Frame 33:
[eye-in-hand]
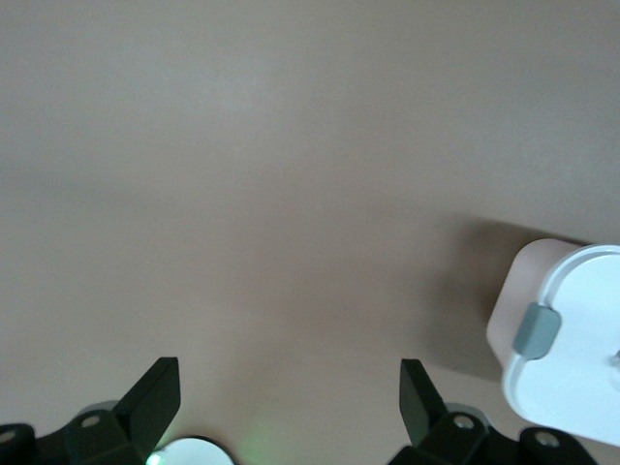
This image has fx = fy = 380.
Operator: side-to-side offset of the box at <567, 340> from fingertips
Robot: 30.3 cm to the right
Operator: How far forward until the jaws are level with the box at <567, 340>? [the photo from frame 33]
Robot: 25.9 cm
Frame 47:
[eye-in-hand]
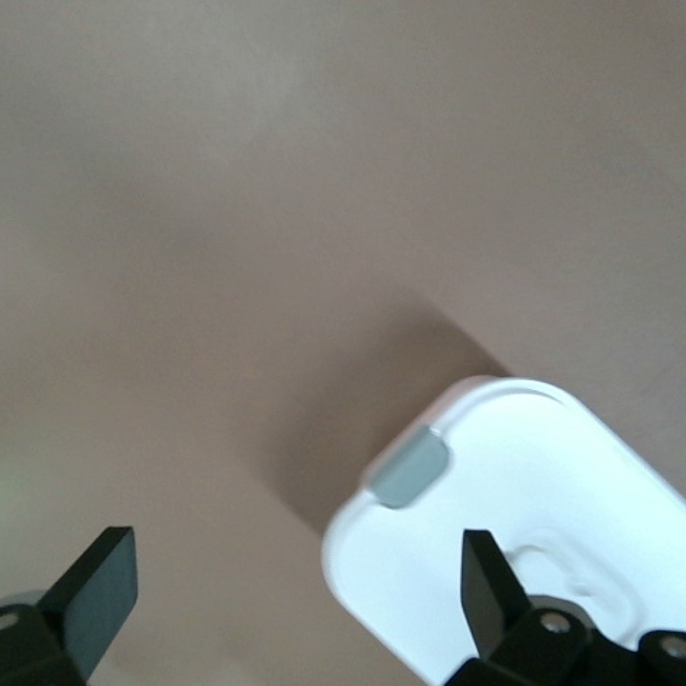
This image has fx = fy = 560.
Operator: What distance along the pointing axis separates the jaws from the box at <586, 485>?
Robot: 22.8 cm
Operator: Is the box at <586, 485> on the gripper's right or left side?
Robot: right
